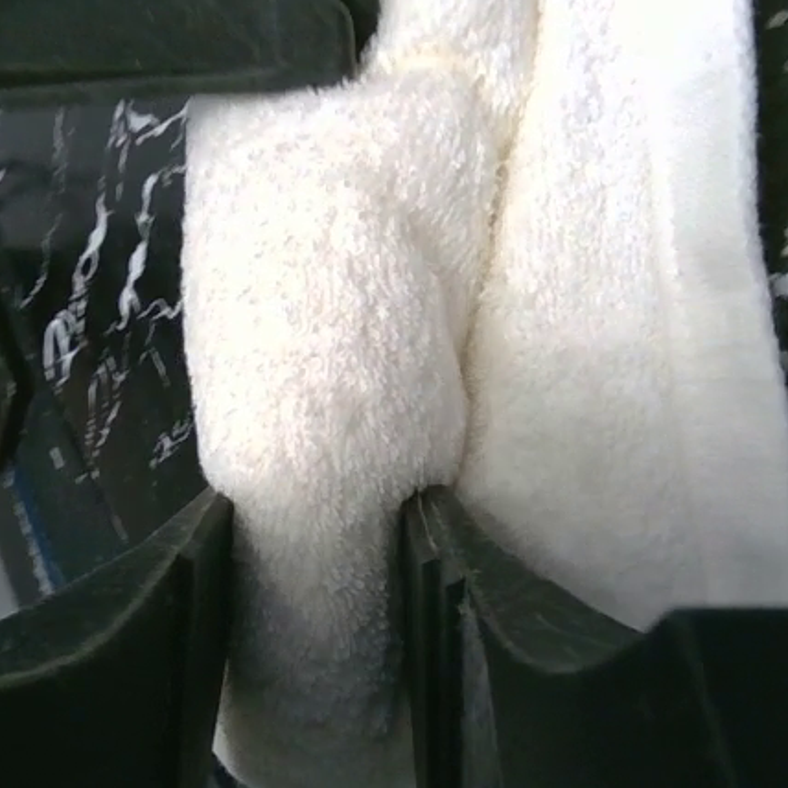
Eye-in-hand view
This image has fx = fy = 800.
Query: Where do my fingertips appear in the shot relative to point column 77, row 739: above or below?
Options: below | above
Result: above
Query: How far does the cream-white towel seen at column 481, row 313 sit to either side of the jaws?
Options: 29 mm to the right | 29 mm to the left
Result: 29 mm to the right
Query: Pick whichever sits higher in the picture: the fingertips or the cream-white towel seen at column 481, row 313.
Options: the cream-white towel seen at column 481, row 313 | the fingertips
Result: the cream-white towel seen at column 481, row 313
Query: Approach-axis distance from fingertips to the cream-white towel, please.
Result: 19 mm
